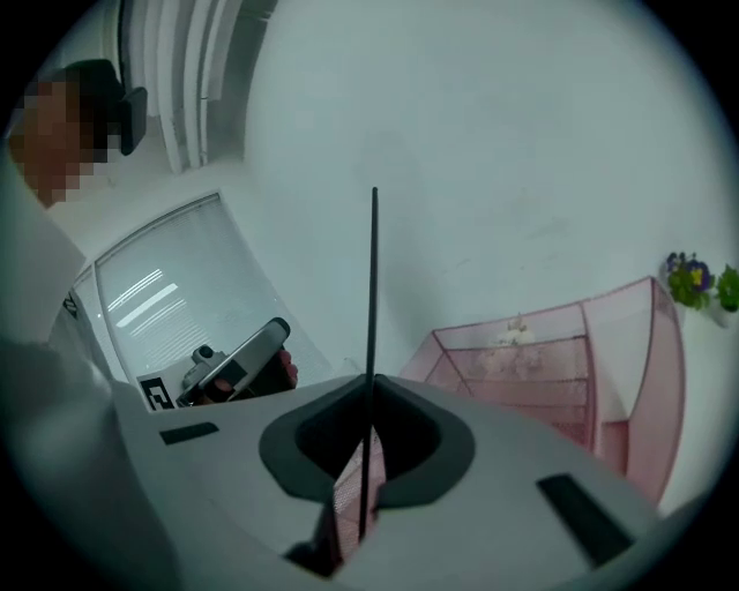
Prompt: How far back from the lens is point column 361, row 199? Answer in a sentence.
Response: The depth of point column 361, row 199 is 49.1cm.

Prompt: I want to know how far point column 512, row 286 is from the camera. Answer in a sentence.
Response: Along the camera's viewing axis, point column 512, row 286 is 34.2cm out.

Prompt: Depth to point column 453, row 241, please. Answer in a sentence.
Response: Along the camera's viewing axis, point column 453, row 241 is 39.4cm out.

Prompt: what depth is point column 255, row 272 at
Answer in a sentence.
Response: The distance from the camera to point column 255, row 272 comes out to 97.2cm.

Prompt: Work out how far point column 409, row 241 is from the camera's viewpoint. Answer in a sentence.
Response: In this image, the depth of point column 409, row 241 is roughly 46.6cm.

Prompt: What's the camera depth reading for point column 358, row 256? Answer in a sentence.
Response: Relative to the camera, point column 358, row 256 sits at a depth of 59.0cm.

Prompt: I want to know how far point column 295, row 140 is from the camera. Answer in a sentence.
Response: Relative to the camera, point column 295, row 140 sits at a depth of 50.3cm.

